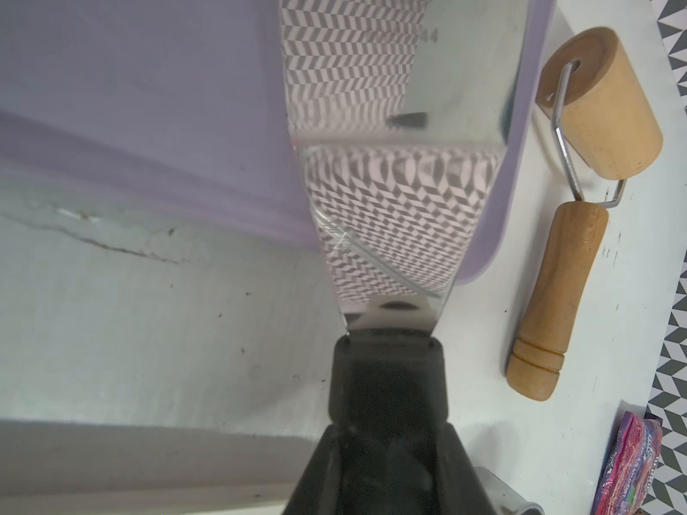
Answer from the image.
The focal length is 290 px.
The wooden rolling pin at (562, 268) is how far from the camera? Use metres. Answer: 0.176m
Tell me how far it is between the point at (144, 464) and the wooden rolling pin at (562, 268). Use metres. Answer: 0.224m
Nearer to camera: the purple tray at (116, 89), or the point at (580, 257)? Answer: The purple tray at (116, 89)
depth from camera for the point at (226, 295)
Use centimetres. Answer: 9.7cm
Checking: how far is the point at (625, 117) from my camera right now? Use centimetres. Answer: 16.6cm
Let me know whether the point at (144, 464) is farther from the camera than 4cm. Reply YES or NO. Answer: YES
